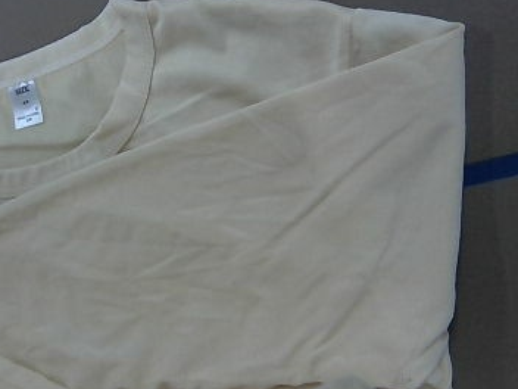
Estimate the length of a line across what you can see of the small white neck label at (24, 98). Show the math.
Physical size ≈ 2.7 cm
Opposite edges: (22, 81), (29, 126)
Apparent size = √((29 - 22)² + (126 - 81)²) = 46 px
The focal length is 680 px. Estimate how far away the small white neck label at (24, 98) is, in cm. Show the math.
Depth = focal length × physical size / apparent size = 680 × 2.7 / 46 = 39.9 cm
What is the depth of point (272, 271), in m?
0.346
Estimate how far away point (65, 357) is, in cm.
39.6
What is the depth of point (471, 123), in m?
0.314
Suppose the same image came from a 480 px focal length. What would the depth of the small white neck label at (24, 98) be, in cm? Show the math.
Depth = focal length × physical size / apparent size = 480 × 2.7 / 46 = 28.2 cm
